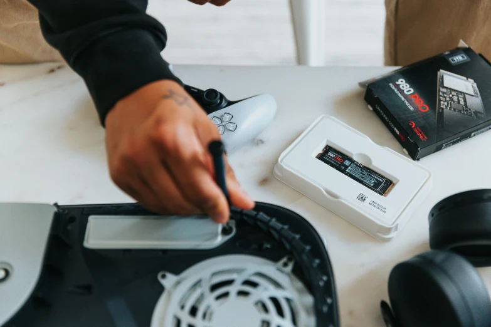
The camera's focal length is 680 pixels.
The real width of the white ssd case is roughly 7.6 centimetres.
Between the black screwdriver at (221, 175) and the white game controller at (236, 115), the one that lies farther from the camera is the white game controller.
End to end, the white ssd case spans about 13.4 centimetres.
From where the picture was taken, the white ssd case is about 63.3 centimetres away.
